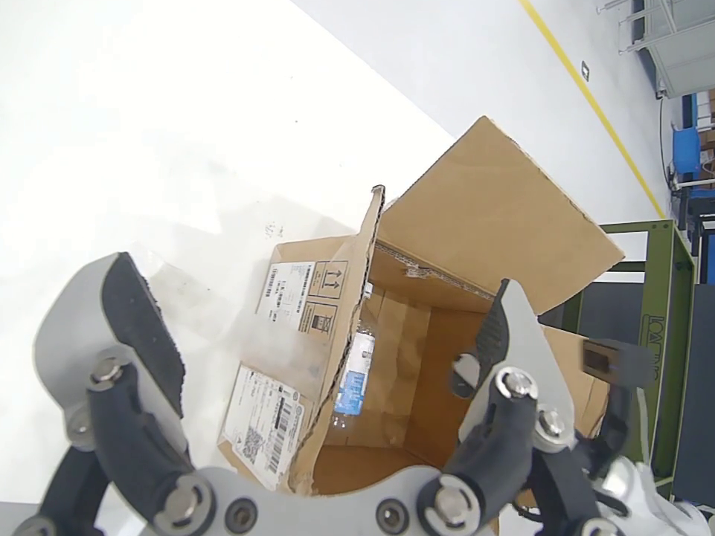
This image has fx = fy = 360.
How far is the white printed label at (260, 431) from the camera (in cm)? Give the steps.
Actual span ≈ 8.2 cm
Edges: (249, 468), (276, 381)
Span in pixels = √((276 - 249)² + (468 - 381)²) = 91 px
Depth = focal length · actual span / span in pixels = 360 · 8.2 / 91 = 32.4 cm
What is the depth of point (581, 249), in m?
0.36
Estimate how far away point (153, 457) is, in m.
0.07
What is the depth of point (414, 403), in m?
0.54
